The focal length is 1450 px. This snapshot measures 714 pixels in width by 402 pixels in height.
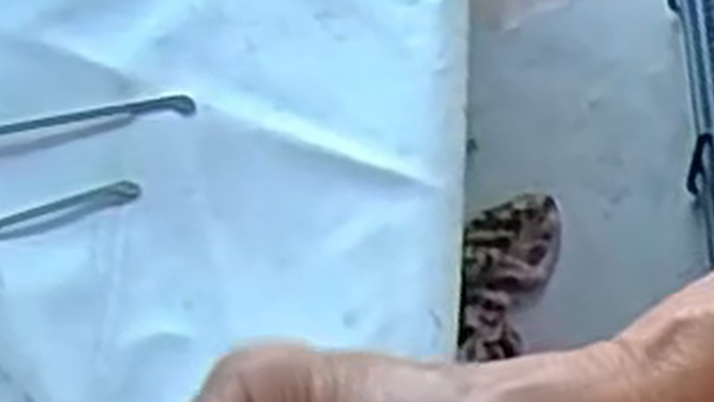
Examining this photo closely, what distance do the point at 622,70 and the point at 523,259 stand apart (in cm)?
24.6

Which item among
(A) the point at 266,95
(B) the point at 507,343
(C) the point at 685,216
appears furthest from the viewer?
(C) the point at 685,216

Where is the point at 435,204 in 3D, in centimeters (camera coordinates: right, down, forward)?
(2.8, 0.1, 52.0)

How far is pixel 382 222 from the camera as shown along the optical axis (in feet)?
1.706

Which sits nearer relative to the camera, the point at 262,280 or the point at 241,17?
the point at 262,280

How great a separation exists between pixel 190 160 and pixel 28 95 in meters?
0.073

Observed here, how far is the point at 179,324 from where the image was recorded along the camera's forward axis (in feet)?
1.655

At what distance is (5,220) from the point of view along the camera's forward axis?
1.749 feet

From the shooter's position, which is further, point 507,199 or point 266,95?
point 507,199

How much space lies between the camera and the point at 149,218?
1.749 feet

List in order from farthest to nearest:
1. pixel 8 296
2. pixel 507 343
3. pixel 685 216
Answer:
pixel 685 216
pixel 507 343
pixel 8 296

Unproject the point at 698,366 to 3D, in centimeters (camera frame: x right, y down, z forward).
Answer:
(6.6, 3.2, 27.7)

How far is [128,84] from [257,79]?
4.9 cm

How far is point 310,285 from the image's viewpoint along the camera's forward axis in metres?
0.511

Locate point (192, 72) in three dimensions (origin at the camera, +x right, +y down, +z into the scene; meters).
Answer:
(-0.063, -0.050, 0.570)

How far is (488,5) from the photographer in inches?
32.96

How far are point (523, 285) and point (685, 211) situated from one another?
166 millimetres

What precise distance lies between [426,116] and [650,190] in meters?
0.705

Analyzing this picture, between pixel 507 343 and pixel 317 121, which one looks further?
pixel 507 343

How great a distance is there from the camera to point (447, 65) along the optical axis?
0.566m

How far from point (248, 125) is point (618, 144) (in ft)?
2.442

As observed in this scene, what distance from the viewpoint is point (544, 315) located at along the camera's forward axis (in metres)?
1.127

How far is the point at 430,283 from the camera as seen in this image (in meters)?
0.504
